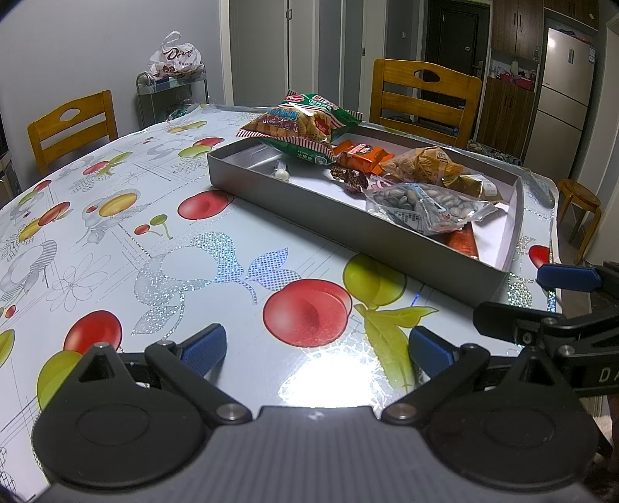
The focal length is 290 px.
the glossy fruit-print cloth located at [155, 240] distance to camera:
0.228 metres
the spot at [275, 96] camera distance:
2.281 metres
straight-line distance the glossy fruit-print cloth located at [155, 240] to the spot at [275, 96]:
2.508 metres
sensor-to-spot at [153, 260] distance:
0.209 metres
